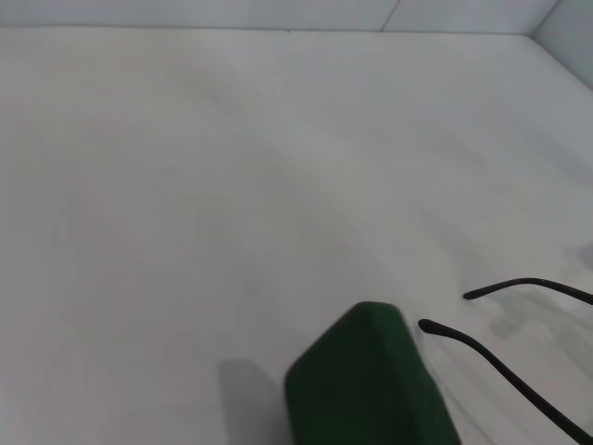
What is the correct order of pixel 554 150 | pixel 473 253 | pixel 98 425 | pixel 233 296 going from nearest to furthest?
pixel 98 425, pixel 233 296, pixel 473 253, pixel 554 150

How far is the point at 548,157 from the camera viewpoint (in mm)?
580

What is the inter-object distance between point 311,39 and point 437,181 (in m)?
0.186

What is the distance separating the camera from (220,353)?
268mm

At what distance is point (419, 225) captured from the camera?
1.324 feet

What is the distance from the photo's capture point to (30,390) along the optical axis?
0.736ft

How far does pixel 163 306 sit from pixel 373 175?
20.9cm

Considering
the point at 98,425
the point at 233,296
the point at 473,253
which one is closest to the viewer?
the point at 98,425

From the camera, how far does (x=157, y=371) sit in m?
0.249

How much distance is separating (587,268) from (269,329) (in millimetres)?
307

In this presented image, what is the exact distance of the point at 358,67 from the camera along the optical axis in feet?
1.750

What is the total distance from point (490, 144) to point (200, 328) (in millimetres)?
381

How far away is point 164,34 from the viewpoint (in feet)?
1.406

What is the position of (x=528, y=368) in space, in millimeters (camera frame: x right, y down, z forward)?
(146, 88, 350)

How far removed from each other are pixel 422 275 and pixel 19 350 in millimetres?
239

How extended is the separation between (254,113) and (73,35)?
0.130m

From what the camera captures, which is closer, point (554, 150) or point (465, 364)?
point (465, 364)

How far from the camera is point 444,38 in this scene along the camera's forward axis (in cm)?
68.6

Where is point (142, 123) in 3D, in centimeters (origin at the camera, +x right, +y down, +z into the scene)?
(-9.2, -6.3, 35.2)

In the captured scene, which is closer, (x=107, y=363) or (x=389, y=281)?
(x=107, y=363)

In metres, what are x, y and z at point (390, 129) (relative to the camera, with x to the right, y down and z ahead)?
(0.085, -0.081, 0.479)

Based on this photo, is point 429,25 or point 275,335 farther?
point 429,25

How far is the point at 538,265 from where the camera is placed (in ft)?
1.426
